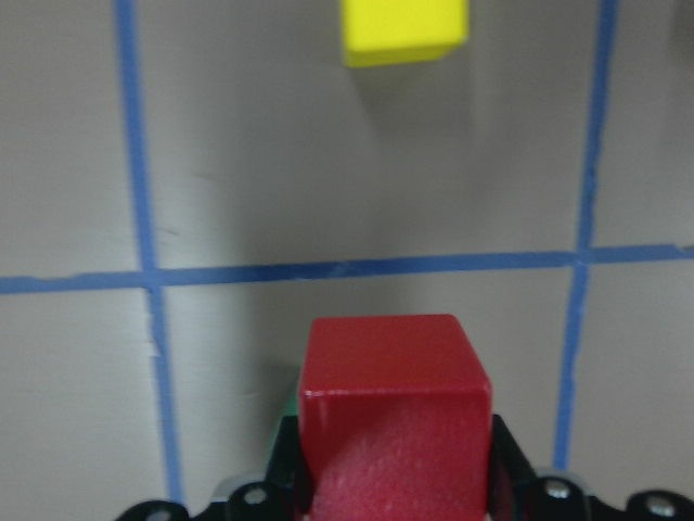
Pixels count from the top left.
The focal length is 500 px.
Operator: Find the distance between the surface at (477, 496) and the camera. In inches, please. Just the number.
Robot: 5.2
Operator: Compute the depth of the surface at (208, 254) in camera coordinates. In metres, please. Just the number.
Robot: 0.281
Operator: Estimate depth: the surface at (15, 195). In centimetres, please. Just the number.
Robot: 27.0
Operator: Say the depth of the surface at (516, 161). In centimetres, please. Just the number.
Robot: 27.5
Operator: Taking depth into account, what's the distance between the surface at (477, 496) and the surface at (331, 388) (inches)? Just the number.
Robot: 1.9
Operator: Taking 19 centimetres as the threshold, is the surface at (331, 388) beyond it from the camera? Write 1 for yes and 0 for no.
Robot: 0
